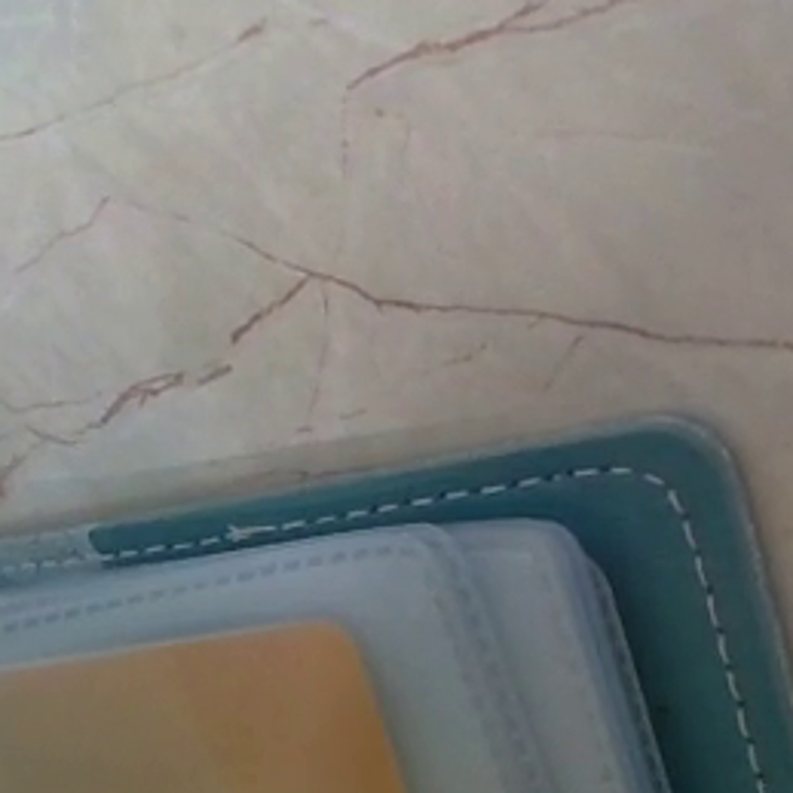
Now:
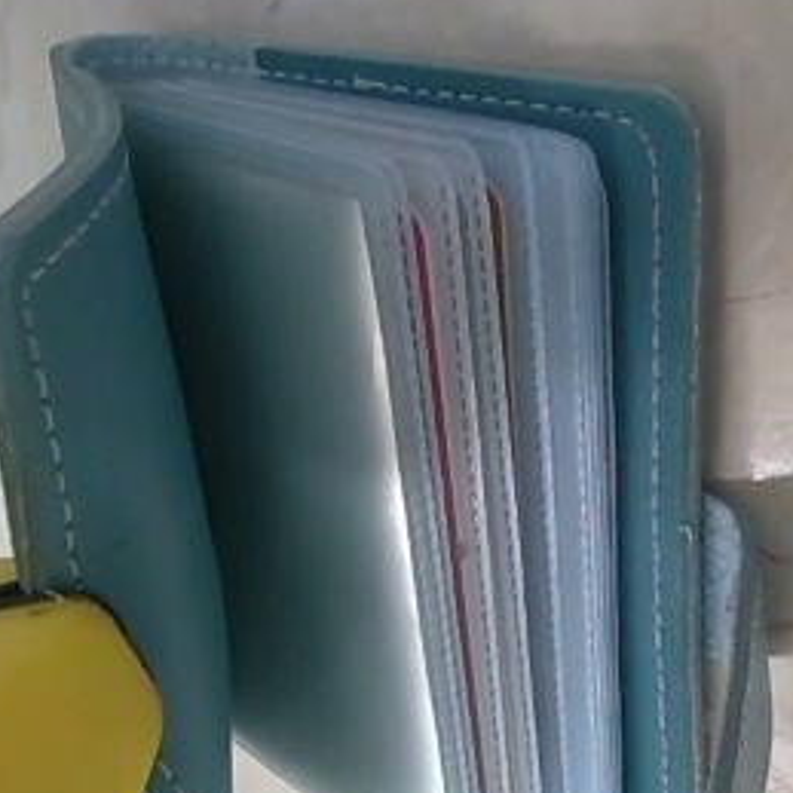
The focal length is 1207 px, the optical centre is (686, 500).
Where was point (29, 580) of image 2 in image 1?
moved
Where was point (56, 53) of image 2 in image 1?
out of view
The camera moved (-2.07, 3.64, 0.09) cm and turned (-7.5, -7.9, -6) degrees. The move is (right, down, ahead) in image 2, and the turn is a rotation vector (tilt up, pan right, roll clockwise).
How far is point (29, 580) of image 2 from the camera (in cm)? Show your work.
Same point in image 1: it moved, so can't triangulate
Depth ≈ 10.1 cm
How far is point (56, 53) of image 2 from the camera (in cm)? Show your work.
Same point in image 1: out of view, so can't triangulate
Depth ≈ 14.9 cm
